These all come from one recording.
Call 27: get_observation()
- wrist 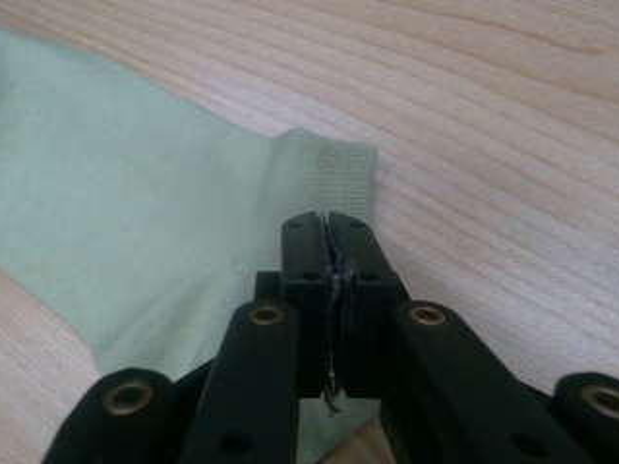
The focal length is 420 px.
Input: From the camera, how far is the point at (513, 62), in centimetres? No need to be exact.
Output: approx. 14 cm
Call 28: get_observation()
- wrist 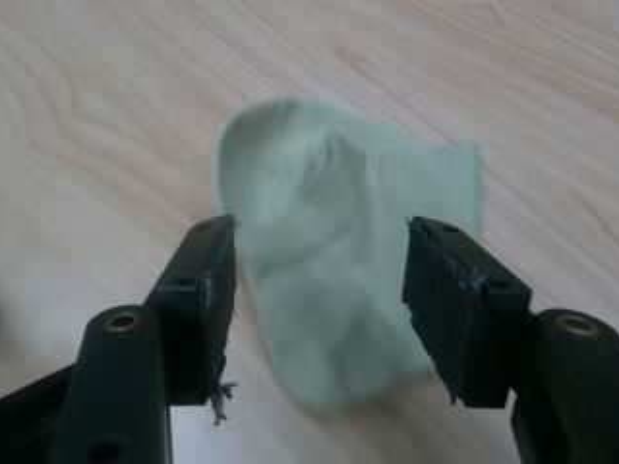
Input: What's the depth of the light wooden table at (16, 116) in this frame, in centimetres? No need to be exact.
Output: approx. 20 cm
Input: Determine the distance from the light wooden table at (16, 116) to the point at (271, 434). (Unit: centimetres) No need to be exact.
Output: approx. 19 cm
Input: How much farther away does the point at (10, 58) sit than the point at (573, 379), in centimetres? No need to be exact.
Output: approx. 15 cm
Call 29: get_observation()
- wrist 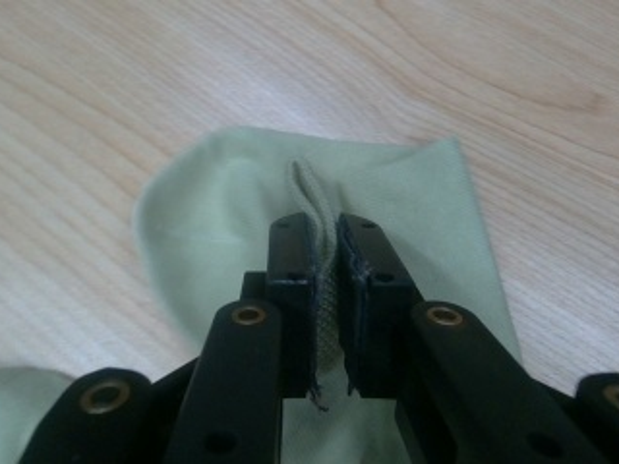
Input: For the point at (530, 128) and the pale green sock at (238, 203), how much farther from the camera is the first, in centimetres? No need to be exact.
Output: approx. 2 cm
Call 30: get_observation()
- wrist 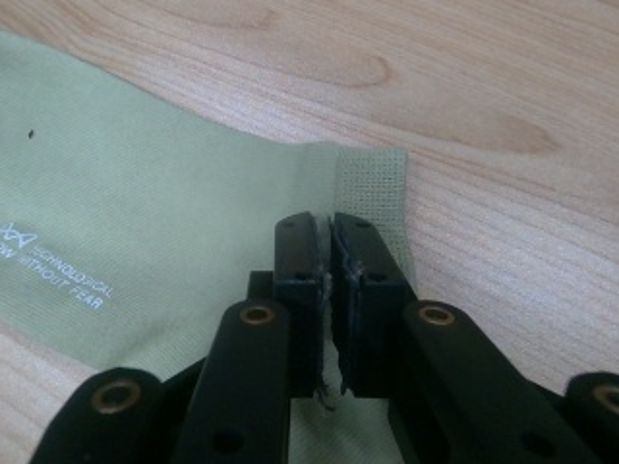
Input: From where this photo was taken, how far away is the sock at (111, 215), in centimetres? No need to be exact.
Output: approx. 12 cm
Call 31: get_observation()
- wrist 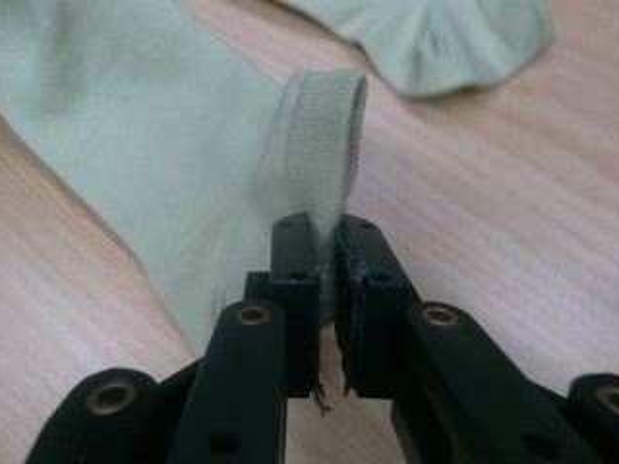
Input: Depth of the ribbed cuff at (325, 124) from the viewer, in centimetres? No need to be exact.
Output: approx. 11 cm
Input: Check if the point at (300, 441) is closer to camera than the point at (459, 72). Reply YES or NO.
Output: YES
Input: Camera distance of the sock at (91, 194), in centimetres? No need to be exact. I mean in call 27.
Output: approx. 13 cm
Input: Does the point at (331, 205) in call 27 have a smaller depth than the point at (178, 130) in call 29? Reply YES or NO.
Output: YES
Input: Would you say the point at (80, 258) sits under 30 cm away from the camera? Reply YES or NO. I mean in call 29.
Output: YES
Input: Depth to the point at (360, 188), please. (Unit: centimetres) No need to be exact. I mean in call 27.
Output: approx. 12 cm
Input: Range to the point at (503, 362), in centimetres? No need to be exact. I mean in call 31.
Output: approx. 6 cm
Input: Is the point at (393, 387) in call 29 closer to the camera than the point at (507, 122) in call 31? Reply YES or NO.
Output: YES
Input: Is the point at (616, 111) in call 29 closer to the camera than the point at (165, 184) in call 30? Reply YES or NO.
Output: NO
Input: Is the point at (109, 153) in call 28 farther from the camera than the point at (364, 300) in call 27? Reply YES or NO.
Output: YES
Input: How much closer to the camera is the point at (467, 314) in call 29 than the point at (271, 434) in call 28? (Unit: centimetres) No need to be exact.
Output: 6 cm
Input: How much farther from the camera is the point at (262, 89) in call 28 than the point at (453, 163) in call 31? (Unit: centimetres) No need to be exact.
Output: 3 cm
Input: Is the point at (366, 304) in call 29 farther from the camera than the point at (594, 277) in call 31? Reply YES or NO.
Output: NO
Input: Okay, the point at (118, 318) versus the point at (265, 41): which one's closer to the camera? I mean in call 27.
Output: the point at (118, 318)
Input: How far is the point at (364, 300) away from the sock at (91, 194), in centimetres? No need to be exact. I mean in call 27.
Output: approx. 10 cm
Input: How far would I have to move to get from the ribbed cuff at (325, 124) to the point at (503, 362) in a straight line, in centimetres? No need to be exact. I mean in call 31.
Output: approx. 7 cm
